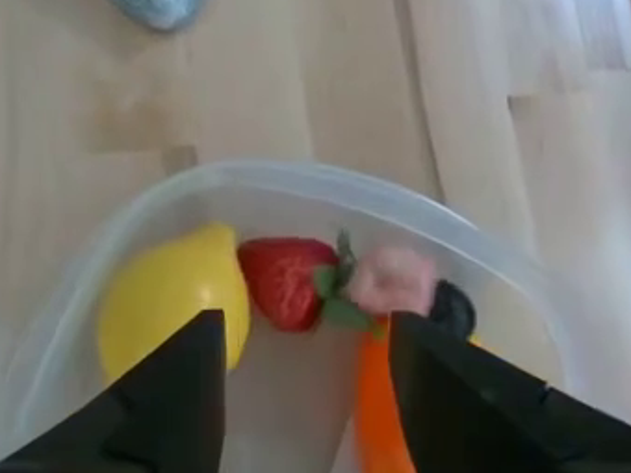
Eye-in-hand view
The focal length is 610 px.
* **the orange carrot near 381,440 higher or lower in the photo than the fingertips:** lower
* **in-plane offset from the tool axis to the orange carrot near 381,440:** right 2.4 centimeters; down 6.7 centimeters
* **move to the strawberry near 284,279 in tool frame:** left 0.5 centimeters; down 2.3 centimeters; forward 7.6 centimeters
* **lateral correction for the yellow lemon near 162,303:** left
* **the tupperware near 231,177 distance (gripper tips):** 11.5 centimeters
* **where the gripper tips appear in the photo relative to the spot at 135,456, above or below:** above
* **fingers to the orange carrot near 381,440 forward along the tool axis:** 5.4 centimeters
